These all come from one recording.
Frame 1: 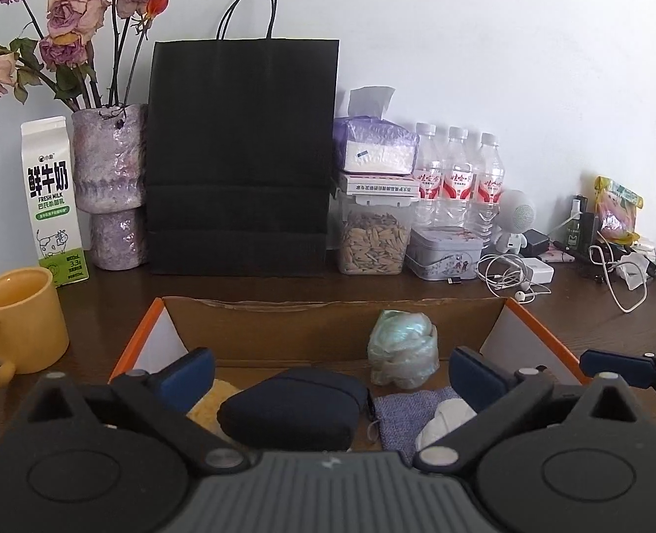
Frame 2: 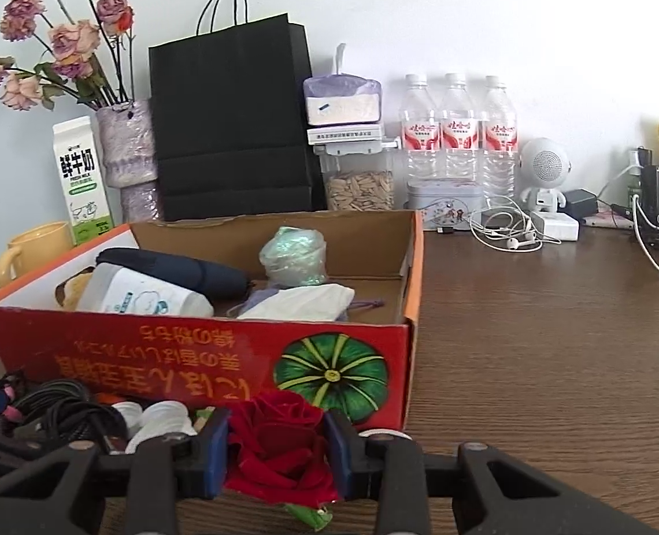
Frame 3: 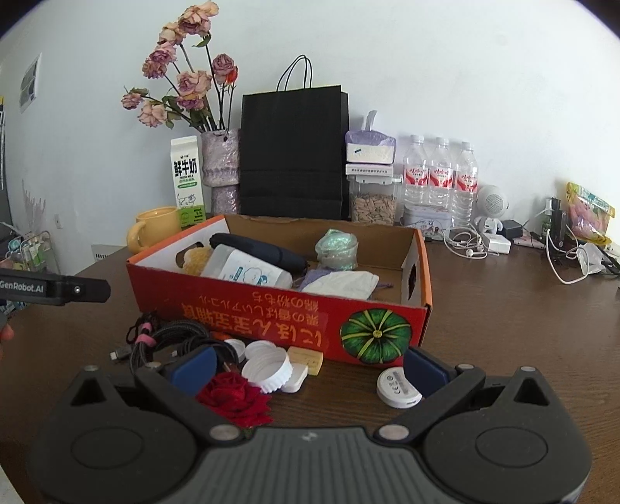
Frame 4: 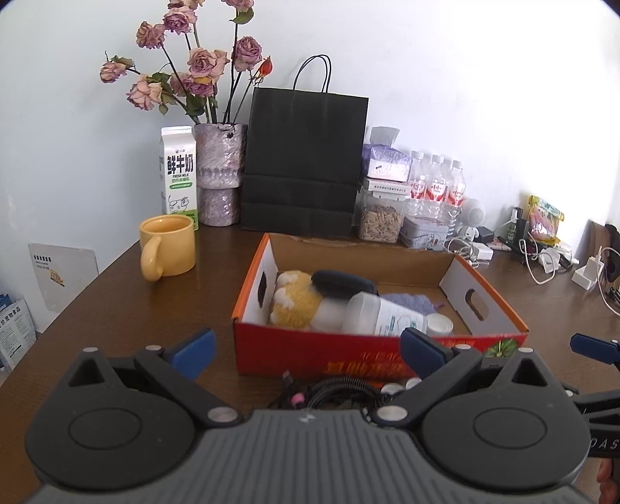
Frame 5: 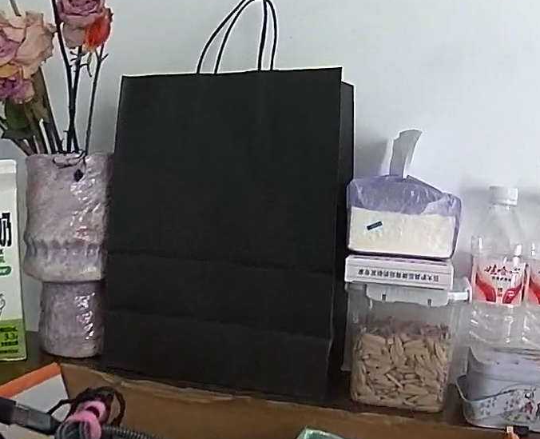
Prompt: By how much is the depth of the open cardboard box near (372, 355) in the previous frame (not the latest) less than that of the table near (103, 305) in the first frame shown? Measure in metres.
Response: 0.147

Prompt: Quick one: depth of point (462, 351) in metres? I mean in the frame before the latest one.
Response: 0.090

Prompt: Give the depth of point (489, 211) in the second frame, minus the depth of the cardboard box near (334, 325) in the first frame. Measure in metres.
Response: 0.294

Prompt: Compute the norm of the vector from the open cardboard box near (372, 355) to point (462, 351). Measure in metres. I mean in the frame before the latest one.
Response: 0.176

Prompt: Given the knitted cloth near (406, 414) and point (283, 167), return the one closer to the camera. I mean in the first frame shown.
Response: knitted cloth near (406, 414)

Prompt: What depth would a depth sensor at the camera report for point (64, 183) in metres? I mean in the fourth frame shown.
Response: 0.691

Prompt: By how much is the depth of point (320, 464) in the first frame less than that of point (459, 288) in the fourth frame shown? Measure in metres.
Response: 0.369

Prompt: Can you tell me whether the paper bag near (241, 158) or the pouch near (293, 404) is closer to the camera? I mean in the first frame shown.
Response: pouch

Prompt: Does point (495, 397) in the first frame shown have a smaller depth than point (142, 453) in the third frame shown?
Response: Nope.

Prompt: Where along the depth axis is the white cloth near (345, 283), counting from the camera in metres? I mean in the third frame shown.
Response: 0.335

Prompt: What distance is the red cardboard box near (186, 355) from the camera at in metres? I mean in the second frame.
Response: 0.225

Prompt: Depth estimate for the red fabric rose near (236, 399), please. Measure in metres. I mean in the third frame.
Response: 0.184

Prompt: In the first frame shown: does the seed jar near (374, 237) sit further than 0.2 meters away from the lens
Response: Yep.

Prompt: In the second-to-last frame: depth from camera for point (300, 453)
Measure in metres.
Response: 0.047

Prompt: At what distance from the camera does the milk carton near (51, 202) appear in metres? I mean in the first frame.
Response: 0.385

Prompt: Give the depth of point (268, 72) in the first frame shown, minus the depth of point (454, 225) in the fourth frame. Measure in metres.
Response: -0.329

